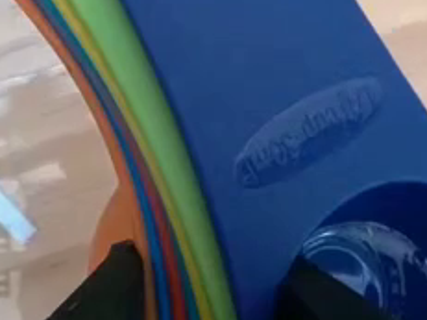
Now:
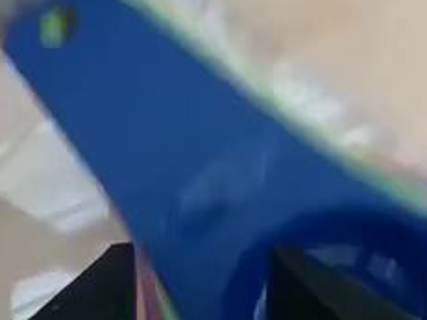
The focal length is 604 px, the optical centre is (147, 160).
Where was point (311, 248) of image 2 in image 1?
moved
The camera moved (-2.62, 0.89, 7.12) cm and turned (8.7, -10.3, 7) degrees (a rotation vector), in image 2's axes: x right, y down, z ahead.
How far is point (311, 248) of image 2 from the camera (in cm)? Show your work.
Same point in image 1: it moved, so can't triangulate
Depth by eye: about 11.3 cm
